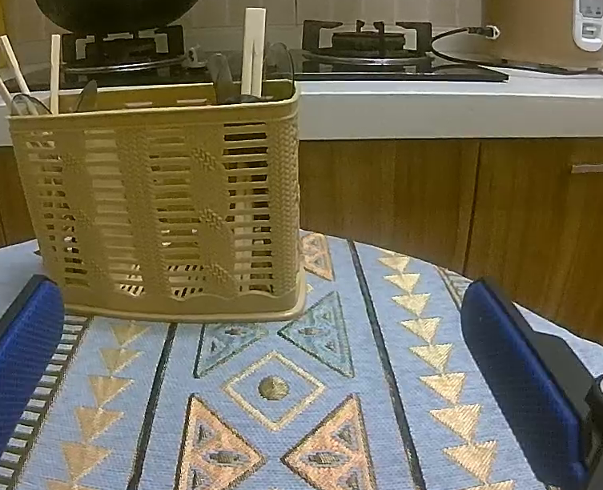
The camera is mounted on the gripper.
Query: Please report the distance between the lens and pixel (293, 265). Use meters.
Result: 0.316 meters
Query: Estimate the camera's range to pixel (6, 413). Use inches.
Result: 3.1 inches
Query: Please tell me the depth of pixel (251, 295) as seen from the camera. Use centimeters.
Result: 31.9 centimeters
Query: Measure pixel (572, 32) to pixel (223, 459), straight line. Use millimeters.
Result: 808 millimeters
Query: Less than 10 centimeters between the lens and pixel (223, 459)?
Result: Nope
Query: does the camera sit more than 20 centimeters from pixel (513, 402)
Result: Nope
